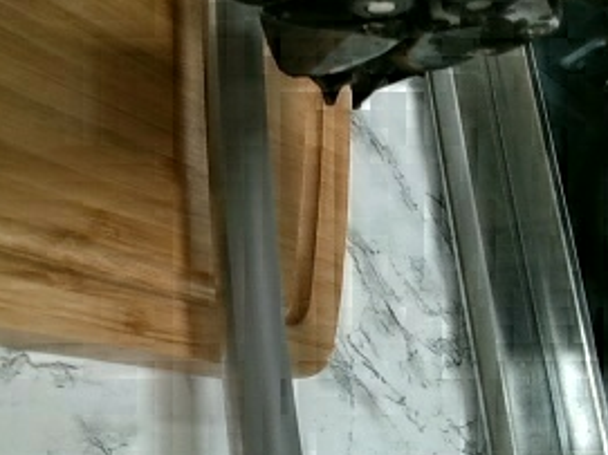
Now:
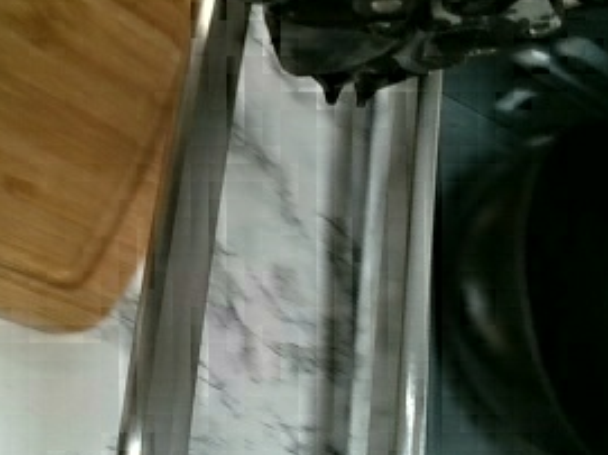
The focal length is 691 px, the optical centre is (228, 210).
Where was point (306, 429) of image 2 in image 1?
[468, 423]
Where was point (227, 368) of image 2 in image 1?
[402, 379]
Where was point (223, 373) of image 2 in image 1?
[400, 385]
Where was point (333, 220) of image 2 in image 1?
[437, 198]
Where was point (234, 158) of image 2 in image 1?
[354, 143]
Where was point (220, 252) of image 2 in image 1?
[368, 251]
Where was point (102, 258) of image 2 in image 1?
[312, 283]
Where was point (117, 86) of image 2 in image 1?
[277, 76]
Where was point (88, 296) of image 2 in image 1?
[312, 329]
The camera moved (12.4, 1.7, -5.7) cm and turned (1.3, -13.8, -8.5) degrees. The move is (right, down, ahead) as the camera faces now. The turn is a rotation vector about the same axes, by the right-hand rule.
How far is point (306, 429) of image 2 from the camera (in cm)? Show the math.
Match in image 1: (468, 423)
Lens distortion: small
With the camera's turn undone = (468, 423) rotated by (-1.3, 13.8, 8.5) degrees = (636, 518)
Disparity in x = 636 - 306 = 330 px
Pixels from centre = 636 - 228 = 408 px
Depth = (focal length × move right - pixels from centre × move ahead) / disparity = (691 × 12.4 - 408 × (-5.7)) / 330 = (8568.4 - (-2325.6)) / 330 = 10894 / 330 = 33.0 cm
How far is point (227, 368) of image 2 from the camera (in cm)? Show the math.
Match in image 1: (402, 379)
Lens distortion: small
With the camera's turn undone = (402, 379) rotated by (-1.3, 13.8, 8.5) degrees = (563, 452)
Disparity in x = 563 - 227 = 336 px
Pixels from centre = 563 - 228 = 335 px
Depth = (focal length × move right - pixels from centre × move ahead) / disparity = (691 × 12.4 - 335 × (-5.7)) / 336 = (8568.4 - (-1909.5)) / 336 = 10477.9 / 336 = 31.2 cm
